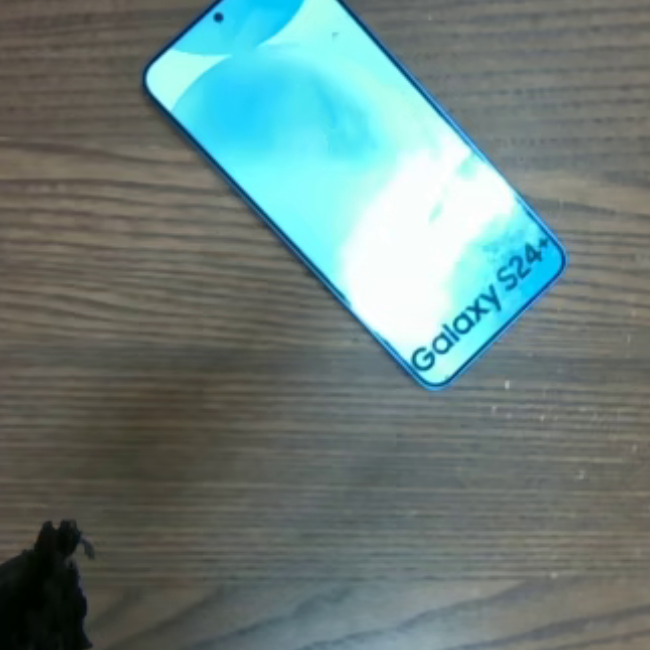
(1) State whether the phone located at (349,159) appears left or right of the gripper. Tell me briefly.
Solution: Left, as far as I can tell.
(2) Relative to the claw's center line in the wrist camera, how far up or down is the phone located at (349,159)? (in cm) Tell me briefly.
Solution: 3.0 centimeters up in the tool frame.
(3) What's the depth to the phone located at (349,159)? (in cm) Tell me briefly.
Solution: I'd say 23.8 centimeters.
